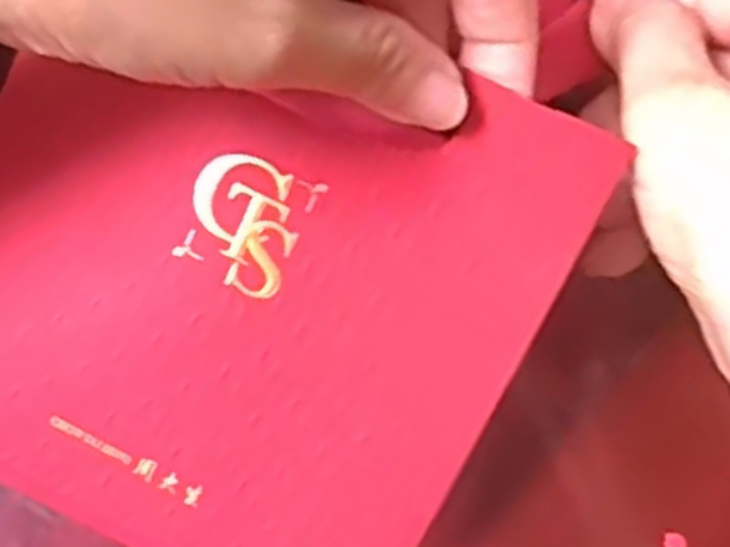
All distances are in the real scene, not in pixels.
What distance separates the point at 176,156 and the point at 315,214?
0.116ft

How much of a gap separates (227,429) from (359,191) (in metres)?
0.065

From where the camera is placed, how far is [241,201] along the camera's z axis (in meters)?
0.243

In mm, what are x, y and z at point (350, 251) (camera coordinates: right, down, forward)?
(-4, -5, 245)

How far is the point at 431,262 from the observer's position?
24.4 centimetres

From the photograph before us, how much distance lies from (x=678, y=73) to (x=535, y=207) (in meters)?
0.040

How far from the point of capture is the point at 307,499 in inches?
10.01

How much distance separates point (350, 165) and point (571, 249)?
52 mm

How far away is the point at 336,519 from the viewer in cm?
25.4

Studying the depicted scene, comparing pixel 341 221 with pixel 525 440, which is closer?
pixel 341 221

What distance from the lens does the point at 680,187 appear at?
0.229m

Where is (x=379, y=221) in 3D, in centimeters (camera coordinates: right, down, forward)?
(0.2, -1.2, 24.4)

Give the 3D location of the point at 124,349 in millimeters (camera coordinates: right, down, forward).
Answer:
(-59, 19, 250)

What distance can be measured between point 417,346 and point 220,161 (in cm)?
6.3

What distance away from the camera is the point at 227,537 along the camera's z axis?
25.6 centimetres

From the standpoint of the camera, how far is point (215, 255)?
0.246 metres

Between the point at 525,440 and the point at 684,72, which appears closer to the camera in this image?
the point at 684,72

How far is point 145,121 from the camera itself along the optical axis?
24.3 centimetres

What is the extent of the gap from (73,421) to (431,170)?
0.347 ft

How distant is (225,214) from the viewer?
0.244 m
